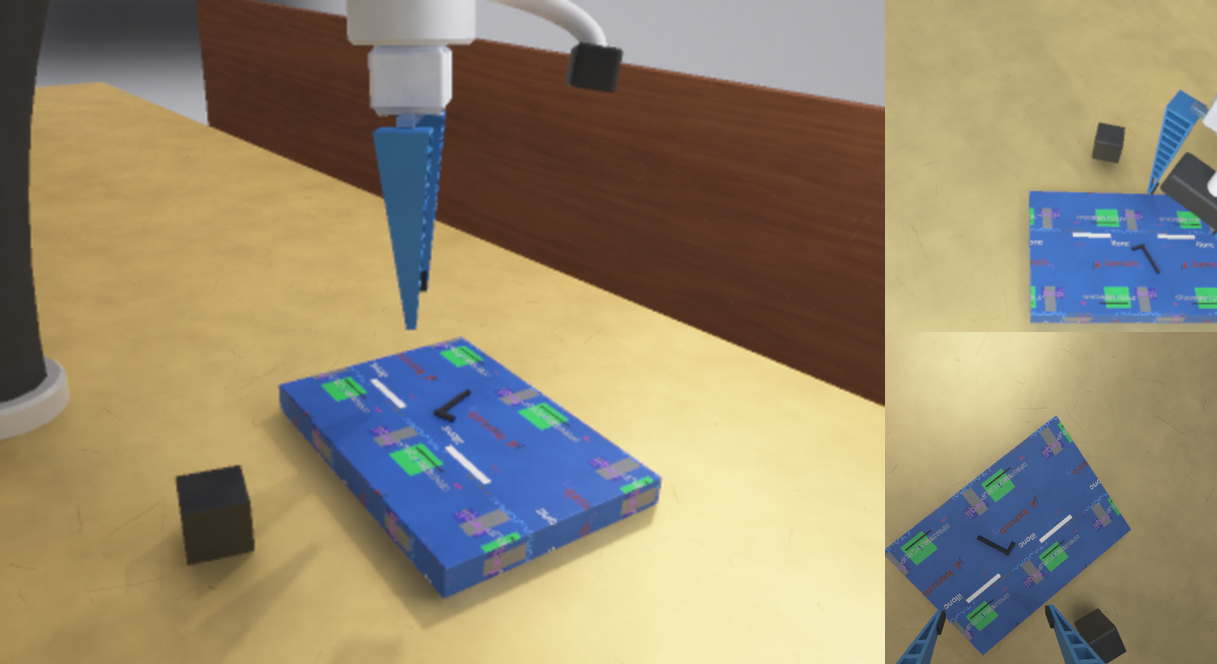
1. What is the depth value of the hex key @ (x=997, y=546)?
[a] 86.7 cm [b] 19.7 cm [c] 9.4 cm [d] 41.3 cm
b
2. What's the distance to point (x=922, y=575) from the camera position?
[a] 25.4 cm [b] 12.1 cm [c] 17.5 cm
c
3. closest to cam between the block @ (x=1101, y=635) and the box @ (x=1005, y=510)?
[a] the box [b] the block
a
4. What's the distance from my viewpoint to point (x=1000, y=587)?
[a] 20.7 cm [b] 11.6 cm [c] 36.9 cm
a
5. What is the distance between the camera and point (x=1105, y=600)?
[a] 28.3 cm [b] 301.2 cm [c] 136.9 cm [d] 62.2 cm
a
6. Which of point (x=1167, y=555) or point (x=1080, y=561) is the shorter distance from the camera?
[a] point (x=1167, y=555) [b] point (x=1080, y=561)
b
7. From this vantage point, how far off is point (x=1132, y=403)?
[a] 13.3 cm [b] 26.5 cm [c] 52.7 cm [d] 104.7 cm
b
